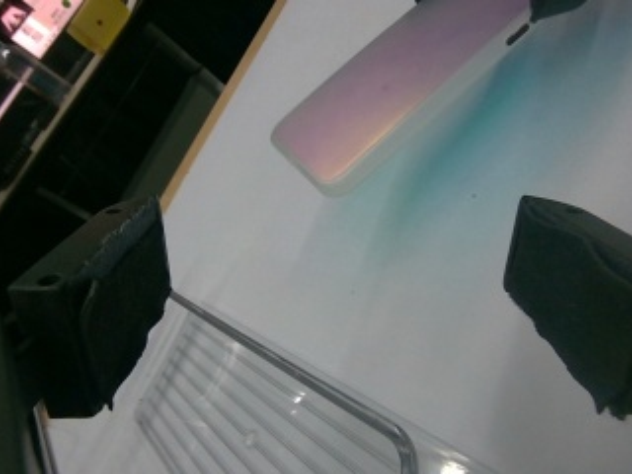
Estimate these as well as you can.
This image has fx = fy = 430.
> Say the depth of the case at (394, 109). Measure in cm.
17.8cm
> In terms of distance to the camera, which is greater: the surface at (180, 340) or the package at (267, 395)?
the surface at (180, 340)
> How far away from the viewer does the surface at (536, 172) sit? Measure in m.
0.191m
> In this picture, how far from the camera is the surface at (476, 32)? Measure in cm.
17.6cm
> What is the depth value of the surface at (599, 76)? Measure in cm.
19.3cm
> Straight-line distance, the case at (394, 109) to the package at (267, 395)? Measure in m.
0.158m
